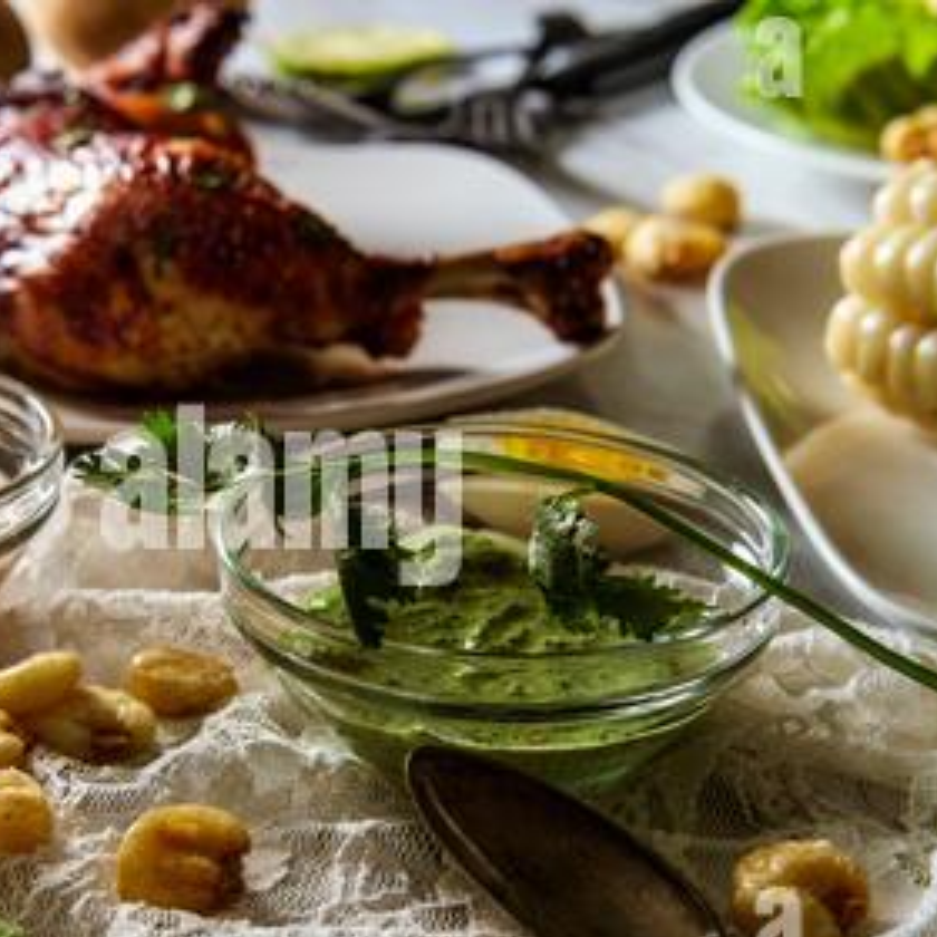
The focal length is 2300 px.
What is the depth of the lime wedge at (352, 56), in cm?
77.9
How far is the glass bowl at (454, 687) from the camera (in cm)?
34.4
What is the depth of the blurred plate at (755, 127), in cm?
70.4
